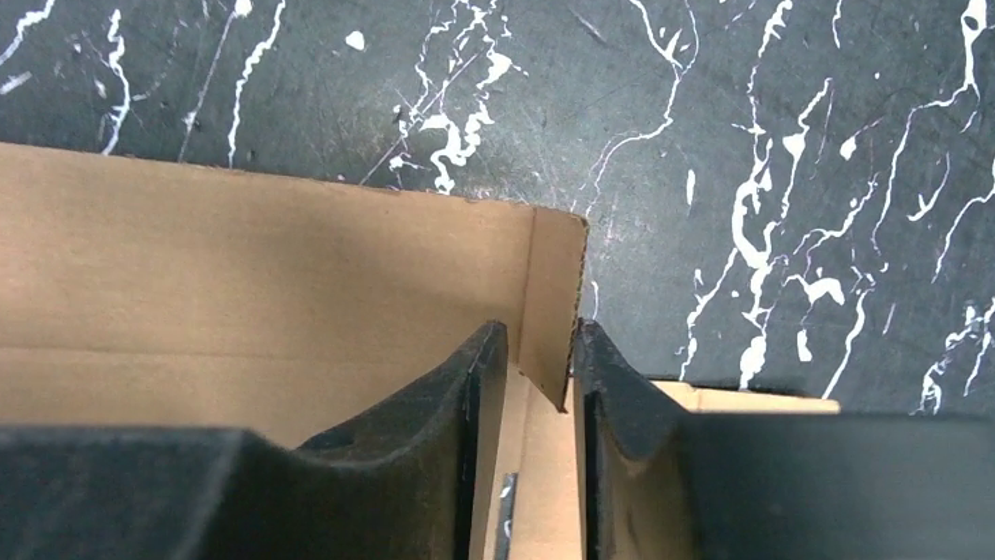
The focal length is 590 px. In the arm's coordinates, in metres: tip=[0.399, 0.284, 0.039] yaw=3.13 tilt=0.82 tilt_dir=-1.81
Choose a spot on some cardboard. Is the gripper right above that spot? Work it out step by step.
Cardboard: at (214, 297)
Where the gripper would land: (531, 329)
Error right in the image ≈ -0.078 m
Error up in the image ≈ 0.010 m
Image right, in the arm's axes = (cos(yaw), sin(yaw)) = (cos(3.13), sin(3.13)) = (-1.000, 0.012)
Image up, in the arm's axes = (-sin(yaw), cos(yaw)) = (-0.012, -1.000)
Move = error right × image right + error up × image up = -0.078 × (-1.000, 0.012) + 0.010 × (-0.012, -1.000) = (0.078, -0.011) m
Target = tip + move = (0.399, 0.284) + (0.078, -0.011) = (0.477, 0.273) m
Distance to move = √(0.078² + (-0.011)²) = 0.079 m
Lined up (within 0.02 m)? 0.079 ≥ 0.02, so no
